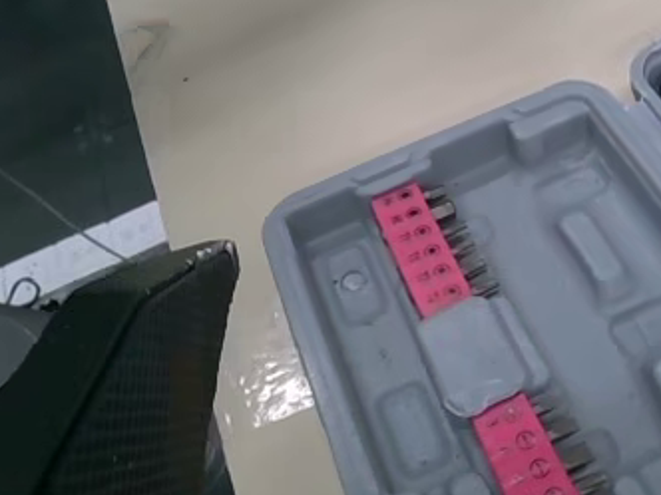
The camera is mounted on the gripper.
Looking at this photo, is the spot at (x=437, y=442) farther from the camera than the spot at (x=144, y=340)? Reply YES or NO.

YES

How far off is the spot at (x=223, y=426) from whoever took this picture?

0.240 m

Depth reading at the spot at (x=307, y=352)?

0.227 m

Quick one: depth of the spot at (x=241, y=173)?

0.291 m

Estimate how far from the lens the spot at (x=634, y=94) is.

0.249 m

What's the distance to the spot at (x=618, y=261) from the camera position?

0.223 m

